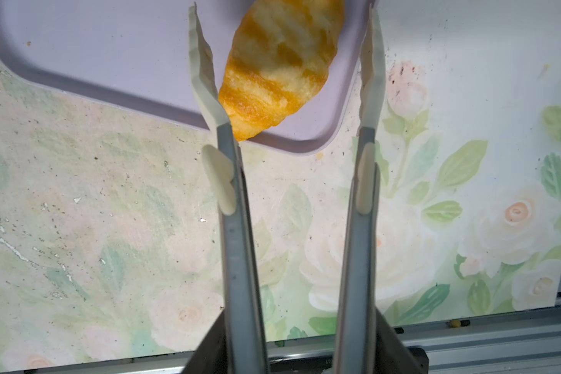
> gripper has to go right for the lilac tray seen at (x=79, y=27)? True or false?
false
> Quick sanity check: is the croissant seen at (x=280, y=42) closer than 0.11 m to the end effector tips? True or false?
false
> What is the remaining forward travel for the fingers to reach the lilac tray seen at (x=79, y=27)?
Still 160 mm.
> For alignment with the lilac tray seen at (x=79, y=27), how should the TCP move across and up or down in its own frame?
Move 160 mm to the left and 89 mm up.
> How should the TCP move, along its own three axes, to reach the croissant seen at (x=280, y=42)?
In the end effector's own frame, reaching the croissant seen at (x=280, y=42) takes a move of 7 mm to the left, 80 mm up and 114 mm forward.
